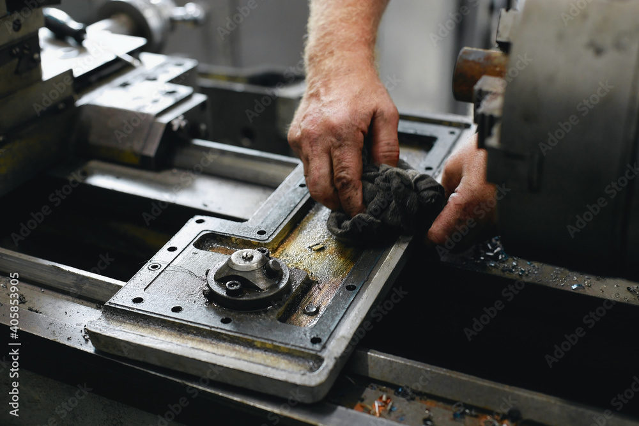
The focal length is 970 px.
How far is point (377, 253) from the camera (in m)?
1.052
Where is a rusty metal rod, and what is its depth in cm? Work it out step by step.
Position in the image: (476, 70)
Opposite edges: (452, 89), (500, 52)
Size in pixels = sqrt((500 - 452)^2 + (89 - 52)^2) = 61 px
Actual size ≈ 6.0 cm
Depth = focal length * actual size / size in pixels = 970 * 6.0 / 61 = 95.4 cm
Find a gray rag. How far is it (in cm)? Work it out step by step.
Position in the image: (390, 204)
Opposite edges: (330, 231), (439, 184)
Size in pixels = sqrt((439 - 330)^2 + (231 - 184)^2) = 119 px
Actual size ≈ 13.0 cm
Depth = focal length * actual size / size in pixels = 970 * 13.0 / 119 = 106.0 cm
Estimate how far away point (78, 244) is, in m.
1.317
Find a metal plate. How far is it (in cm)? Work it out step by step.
Position in the image: (277, 330)
Opposite edges: (98, 348), (468, 126)
Size in pixels = sqrt((468 - 98)^2 + (348 - 126)^2) = 431 px
Actual size ≈ 43.8 cm
Depth = focal length * actual size / size in pixels = 970 * 43.8 / 431 = 98.6 cm
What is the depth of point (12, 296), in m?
1.075
